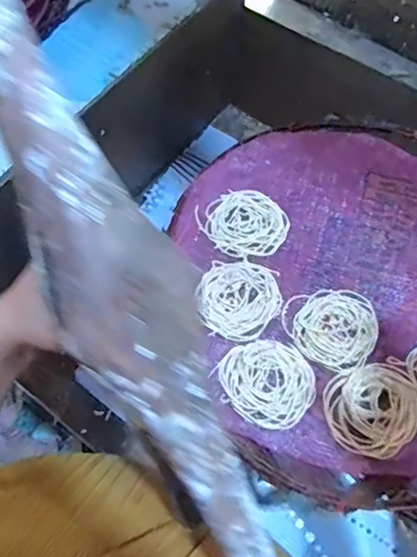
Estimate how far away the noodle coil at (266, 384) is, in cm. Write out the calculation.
Opposite edges: (217, 380), (315, 380)
True span ≈ 8.4 cm
Span in pixels = 315 - 217 = 98 px
Focal length ≈ 530 px
Distance from the camera = focal length × true span / span in pixels = 530 × 8.4 / 98 = 45.4 cm
